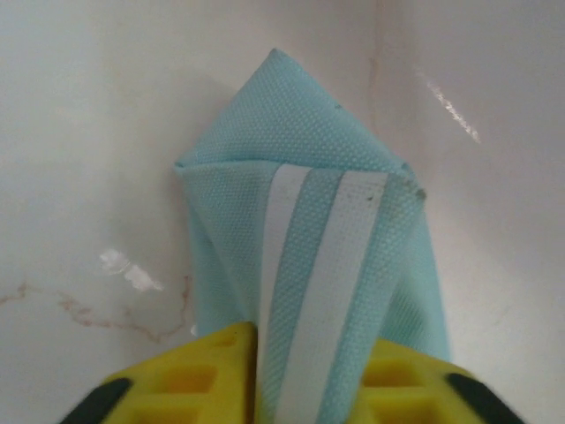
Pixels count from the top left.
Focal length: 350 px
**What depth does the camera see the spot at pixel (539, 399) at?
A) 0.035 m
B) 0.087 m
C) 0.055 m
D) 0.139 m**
D)

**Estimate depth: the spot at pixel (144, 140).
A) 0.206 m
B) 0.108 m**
B)

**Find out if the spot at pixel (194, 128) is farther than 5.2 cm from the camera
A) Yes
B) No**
A)

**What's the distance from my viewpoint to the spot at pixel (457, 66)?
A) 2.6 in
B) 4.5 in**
B)

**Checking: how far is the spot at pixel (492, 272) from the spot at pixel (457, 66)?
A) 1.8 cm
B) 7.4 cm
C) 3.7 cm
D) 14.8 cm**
B)

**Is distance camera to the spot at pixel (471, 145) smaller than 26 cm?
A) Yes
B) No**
A)

